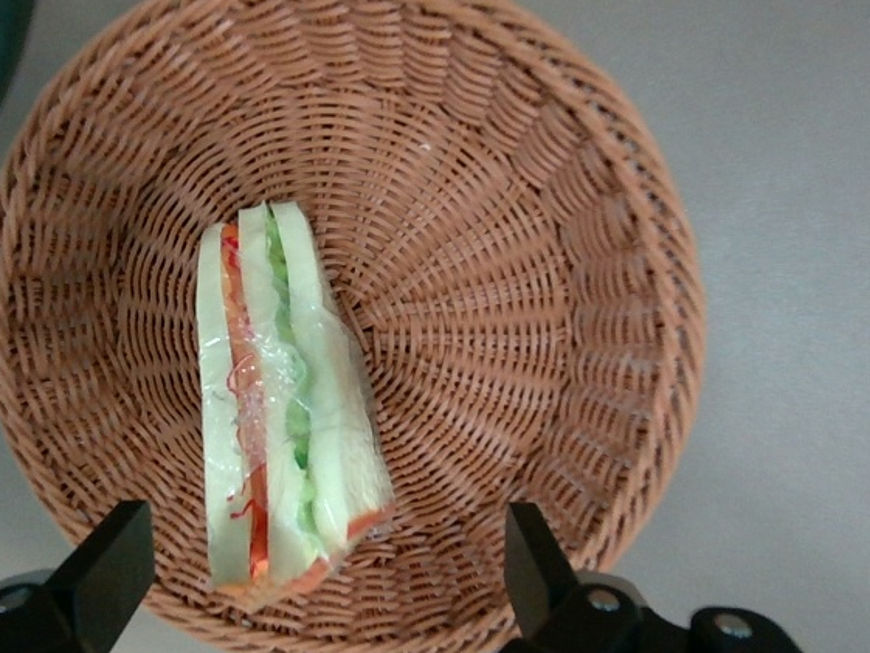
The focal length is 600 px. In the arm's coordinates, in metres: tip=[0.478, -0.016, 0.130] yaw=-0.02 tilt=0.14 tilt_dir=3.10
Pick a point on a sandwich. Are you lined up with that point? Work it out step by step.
Sandwich: at (284, 405)
Spot straight below the gripper: (353, 463)
Gap right in the picture ≈ -0.023 m
Gap up in the picture ≈ 0.017 m
Picture right, in the arm's axes = (cos(yaw), sin(yaw)) = (cos(-0.02), sin(-0.02)) = (1.000, -0.020)
Picture up, in the arm's axes = (-sin(yaw), cos(yaw)) = (0.020, 1.000)
Move = gap right × picture right + gap up × picture up = -0.023 × (1.000, -0.020) + 0.017 × (0.020, 1.000) = (-0.023, 0.017) m
Goal = tip + move = (0.478, -0.016) + (-0.023, 0.017) = (0.455, 0.001) m
Distance to move = √((-0.023)² + 0.017²) = 0.029 m
Lined up (within 0.02 m)? 0.029 ≥ 0.02, so no
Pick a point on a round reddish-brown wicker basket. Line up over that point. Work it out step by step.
Round reddish-brown wicker basket: at (498, 202)
Spot straight below the gripper: (353, 463)
Gap right in the picture ≈ 0.050 m
Gap up in the picture ≈ 0.084 m
Picture right, in the arm's axes = (cos(yaw), sin(yaw)) = (cos(-0.02), sin(-0.02)) = (1.000, -0.020)
Picture up, in the arm's axes = (-sin(yaw), cos(yaw)) = (0.020, 1.000)
Move = gap right × picture right + gap up × picture up = 0.050 × (1.000, -0.020) + 0.084 × (0.020, 1.000) = (0.052, 0.083) m
Goal = tip + move = (0.478, -0.016) + (0.052, 0.083) = (0.530, 0.067) m
Distance to move = √(0.052² + 0.083²) = 0.098 m
Already lined up (within 0.02 m)? 0.098 ≥ 0.02, so no
